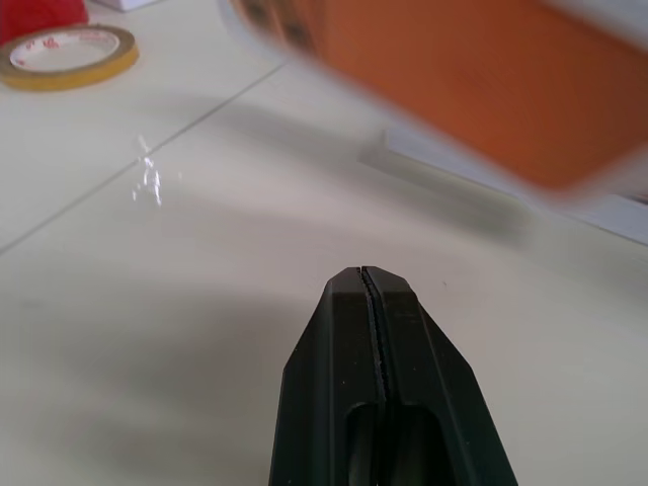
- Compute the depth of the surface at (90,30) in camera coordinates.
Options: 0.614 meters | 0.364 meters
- 0.364 meters
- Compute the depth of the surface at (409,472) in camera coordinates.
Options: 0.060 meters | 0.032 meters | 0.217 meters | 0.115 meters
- 0.060 meters
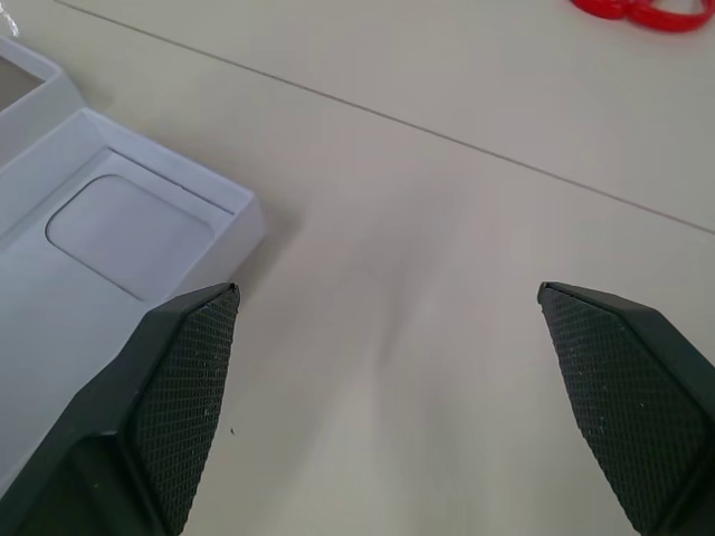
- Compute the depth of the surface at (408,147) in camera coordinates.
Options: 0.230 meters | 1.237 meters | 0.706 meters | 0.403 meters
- 0.230 meters
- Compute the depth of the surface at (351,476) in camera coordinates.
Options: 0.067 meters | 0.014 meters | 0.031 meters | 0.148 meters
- 0.148 meters
